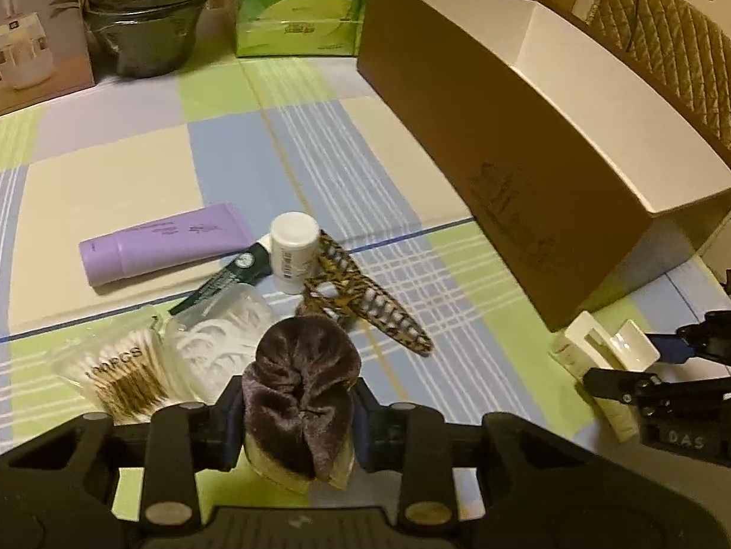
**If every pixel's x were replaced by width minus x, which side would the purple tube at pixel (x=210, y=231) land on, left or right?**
right

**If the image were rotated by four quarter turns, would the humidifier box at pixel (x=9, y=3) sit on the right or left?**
left

